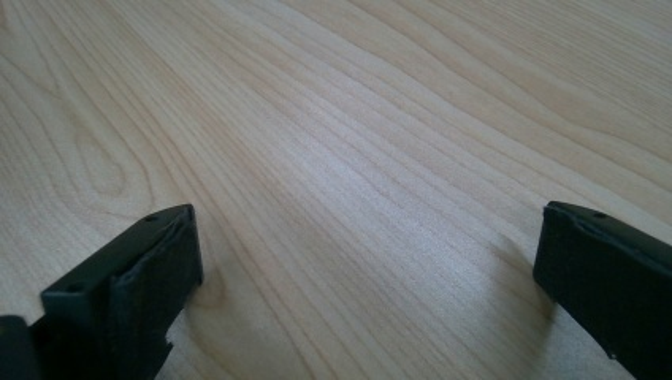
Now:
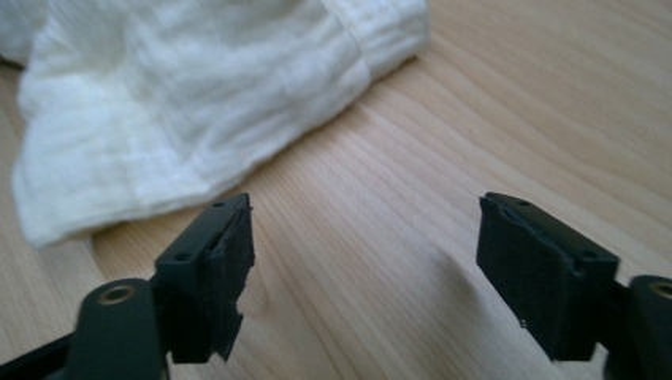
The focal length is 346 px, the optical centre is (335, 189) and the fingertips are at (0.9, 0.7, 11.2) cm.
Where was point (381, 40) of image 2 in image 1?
out of view
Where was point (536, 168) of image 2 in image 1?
[522, 130]
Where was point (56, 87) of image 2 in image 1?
out of view
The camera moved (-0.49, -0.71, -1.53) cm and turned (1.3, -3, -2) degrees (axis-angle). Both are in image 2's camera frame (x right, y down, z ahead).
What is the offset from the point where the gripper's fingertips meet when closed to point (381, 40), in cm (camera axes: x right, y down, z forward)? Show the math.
In image 1: out of view, so can't triangulate
Depth ≈ 14.3 cm
Right of the camera = (x - centre x) * depth / focal length = (381 - 335) * 14.3 / 346 = 1.9 cm
Down from the camera = (y - centre y) * depth / focal length = (40 - 189) * 14.3 / 346 = -6.2 cm
Offset = (right, down, depth) - fingertips = (1.9, -6.2, 14.3) - (0.9, 0.7, 11.2) = (1.0, -6.9, 3.1) cm
If I closed now, would that point be between the fingertips? no
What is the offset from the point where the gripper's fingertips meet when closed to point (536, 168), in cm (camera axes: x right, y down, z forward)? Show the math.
In image 1: (522, 130)
Lens distortion: small
With the camera's turn undone = (522, 130) rotated by (-1.3, 3, 2) degrees = (547, 143)
Disparity in y = 143 - 168 = -25 px
Pixels from centre = 143 - 189 = -46 px
Depth = (focal length * move down - pixels from centre * move ahead) / disparity = (346 * (-0.71) - (-46) * (-1.53)) / (-25) = (-245.66 - 70.38) / (-25) = -316.04 / (-25) = 12.6 cm
Right of the camera = (x - centre x) * depth / focal length = (536 - 335) * 12.6 / 346 = 7.3 cm
Down from the camera = (y - centre y) * depth / focal length = (168 - 189) * 12.6 / 346 = -0.8 cm
Offset = (right, down, depth) - fingertips = (7.3, -0.8, 12.6) - (0.9, 0.7, 11.2) = (6.4, -1.5, 1.4) cm
If I closed now, would that point be between the fingertips? no
